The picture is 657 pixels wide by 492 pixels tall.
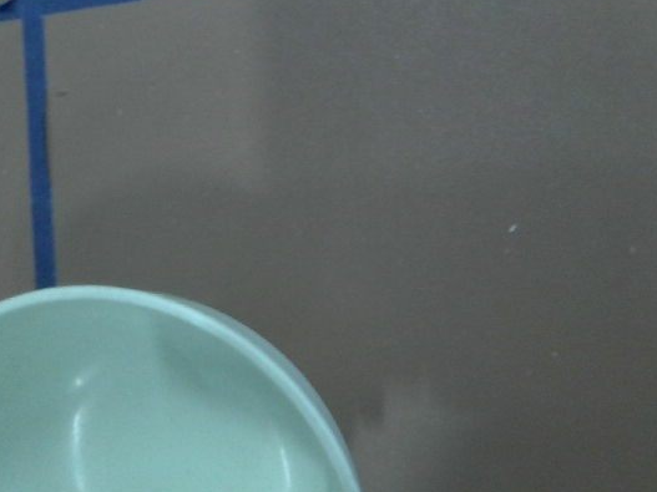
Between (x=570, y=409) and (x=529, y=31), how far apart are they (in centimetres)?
12.7

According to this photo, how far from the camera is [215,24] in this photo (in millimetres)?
213

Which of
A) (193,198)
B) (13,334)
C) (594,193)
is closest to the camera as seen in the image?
(13,334)

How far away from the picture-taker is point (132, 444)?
0.190 metres

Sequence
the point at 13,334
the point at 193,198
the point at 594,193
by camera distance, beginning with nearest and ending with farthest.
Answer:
1. the point at 13,334
2. the point at 594,193
3. the point at 193,198

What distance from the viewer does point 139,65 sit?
0.718 feet

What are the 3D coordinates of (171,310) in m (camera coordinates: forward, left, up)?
(0.167, 0.046, -0.019)

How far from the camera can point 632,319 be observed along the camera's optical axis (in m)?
0.191

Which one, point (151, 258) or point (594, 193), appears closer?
point (594, 193)

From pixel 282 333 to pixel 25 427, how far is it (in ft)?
0.293

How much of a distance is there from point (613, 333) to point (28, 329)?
18.5 centimetres

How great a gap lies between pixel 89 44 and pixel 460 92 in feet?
0.474

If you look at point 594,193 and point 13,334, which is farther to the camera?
point 594,193

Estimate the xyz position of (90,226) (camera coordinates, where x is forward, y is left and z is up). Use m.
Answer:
(0.226, 0.094, 0.008)

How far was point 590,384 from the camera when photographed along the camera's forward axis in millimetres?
194

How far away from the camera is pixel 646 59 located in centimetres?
18.7

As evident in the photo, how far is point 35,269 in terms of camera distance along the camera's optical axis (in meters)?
0.231

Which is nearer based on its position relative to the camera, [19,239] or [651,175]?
[651,175]

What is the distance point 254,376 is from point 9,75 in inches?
6.34

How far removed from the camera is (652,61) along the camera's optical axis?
0.187 metres

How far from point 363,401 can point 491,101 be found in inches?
4.49

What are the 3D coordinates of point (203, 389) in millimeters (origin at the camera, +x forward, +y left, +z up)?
(188, 40, -46)

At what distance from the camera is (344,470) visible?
0.150 meters
